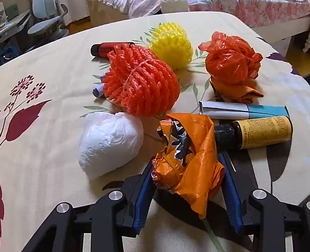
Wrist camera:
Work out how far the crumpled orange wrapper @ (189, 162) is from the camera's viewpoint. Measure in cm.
9.7 cm.

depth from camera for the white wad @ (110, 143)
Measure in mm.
116 mm.

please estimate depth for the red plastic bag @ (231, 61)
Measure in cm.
14.4 cm.

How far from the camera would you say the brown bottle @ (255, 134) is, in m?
0.125 m.

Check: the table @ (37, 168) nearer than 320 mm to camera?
Yep.

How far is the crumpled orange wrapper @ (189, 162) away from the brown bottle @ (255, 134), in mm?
66 mm.

